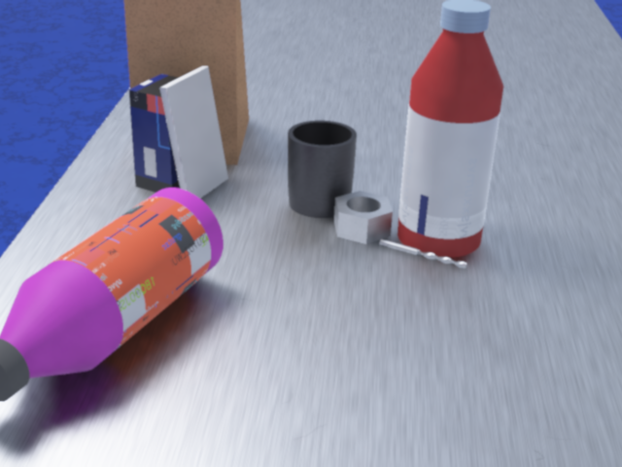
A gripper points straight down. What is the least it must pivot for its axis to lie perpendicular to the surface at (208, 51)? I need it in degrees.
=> 90
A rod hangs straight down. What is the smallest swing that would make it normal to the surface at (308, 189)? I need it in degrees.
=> 88
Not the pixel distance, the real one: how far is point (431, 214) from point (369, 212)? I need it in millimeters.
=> 47
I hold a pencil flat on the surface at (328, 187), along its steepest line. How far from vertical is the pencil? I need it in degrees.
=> 2
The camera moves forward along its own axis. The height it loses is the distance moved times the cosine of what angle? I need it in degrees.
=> 61
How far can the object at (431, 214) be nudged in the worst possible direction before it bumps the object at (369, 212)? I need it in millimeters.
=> 5
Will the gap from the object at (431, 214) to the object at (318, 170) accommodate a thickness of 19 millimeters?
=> yep
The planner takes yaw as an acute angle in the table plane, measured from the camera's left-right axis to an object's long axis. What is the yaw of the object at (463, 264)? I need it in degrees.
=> 28
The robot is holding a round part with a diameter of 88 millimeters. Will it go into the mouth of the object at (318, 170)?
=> nope
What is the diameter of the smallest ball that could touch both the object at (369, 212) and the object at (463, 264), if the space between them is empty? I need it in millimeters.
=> 4
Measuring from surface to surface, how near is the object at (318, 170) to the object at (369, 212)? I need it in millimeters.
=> 5
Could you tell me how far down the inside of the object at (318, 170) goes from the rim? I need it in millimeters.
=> 53
